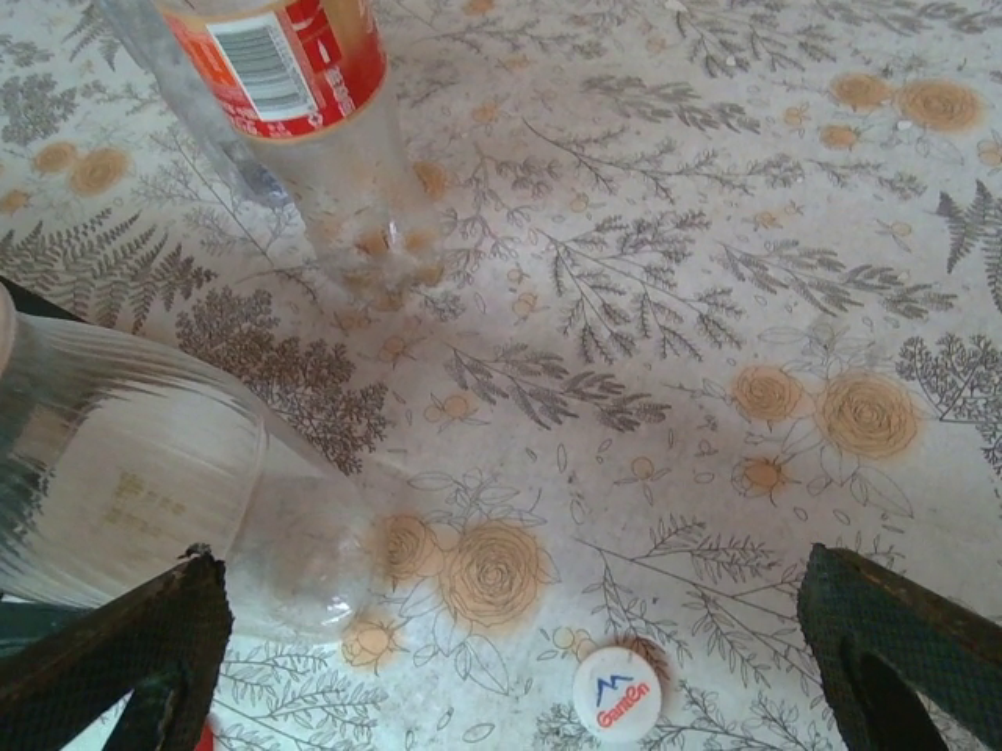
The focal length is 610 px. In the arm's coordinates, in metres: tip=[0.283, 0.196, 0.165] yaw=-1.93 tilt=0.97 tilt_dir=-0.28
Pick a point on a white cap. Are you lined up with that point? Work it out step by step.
White cap: at (617, 689)
Where the gripper would land, going straight down: (563, 659)
Gap right in the image ~ 0.019 m
Gap up in the image ~ -0.011 m
Image right, in the arm's axes = (cos(yaw), sin(yaw)) = (cos(-1.93), sin(-1.93)) = (-0.352, -0.936)
Image up, in the arm's axes = (-sin(yaw), cos(yaw)) = (0.936, -0.352)
Move = gap right * image right + gap up * image up = 0.019 * (-0.352, -0.936) + (-0.011) * (0.936, -0.352) = (-0.017, -0.014) m
New position = tip + move = (0.283, 0.196) + (-0.017, -0.014) = (0.266, 0.182) m
Length of the move = sqrt((-0.017)**2 + (-0.014)**2) = 0.022 m
Lined up (within 0.02 m)? 0.022 >= 0.02, so no
